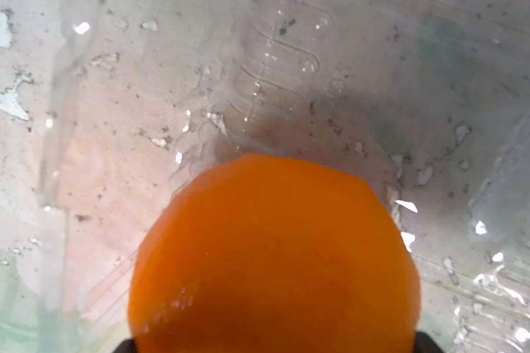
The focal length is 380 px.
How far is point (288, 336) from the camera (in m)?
0.08
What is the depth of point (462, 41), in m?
0.11
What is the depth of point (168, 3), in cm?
11.5
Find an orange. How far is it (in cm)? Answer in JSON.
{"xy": [275, 281], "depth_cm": 7.9}
